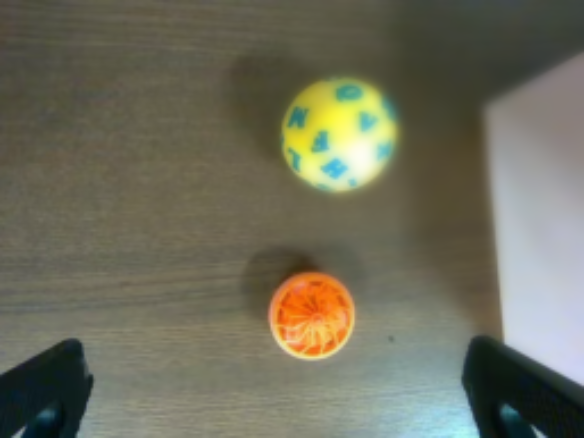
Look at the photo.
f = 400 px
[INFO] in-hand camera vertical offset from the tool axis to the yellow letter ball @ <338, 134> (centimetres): up 2.2
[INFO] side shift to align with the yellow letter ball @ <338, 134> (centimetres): right 3.1
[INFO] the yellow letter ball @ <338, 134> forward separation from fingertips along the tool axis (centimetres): 13.3
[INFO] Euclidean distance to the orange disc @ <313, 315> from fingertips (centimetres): 14.0
